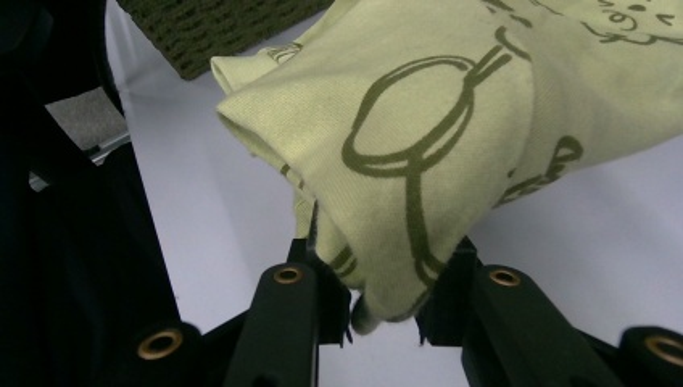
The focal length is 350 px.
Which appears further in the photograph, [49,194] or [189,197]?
[49,194]

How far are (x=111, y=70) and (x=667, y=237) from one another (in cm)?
49.7

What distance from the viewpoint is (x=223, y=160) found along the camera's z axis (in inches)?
11.54

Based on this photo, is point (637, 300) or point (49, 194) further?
point (49, 194)

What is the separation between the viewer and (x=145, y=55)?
372mm

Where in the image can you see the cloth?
(418, 121)

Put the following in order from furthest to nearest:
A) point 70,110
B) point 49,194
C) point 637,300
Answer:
point 70,110
point 49,194
point 637,300

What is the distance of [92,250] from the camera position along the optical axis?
0.328 m

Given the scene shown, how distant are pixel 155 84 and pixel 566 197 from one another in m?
0.372

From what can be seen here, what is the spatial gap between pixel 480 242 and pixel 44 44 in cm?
42.0

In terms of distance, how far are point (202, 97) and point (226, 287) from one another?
7.23 inches

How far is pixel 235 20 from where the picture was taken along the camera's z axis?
31.3cm

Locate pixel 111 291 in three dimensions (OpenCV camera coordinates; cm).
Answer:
(-20.4, 8.7, 31.0)

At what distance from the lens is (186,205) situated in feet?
0.925

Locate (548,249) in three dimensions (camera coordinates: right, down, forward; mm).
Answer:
(129, 35, 217)

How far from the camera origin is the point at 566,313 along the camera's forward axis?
0.201m

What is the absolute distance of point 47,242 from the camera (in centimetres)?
32.4

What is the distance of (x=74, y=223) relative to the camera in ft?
1.129
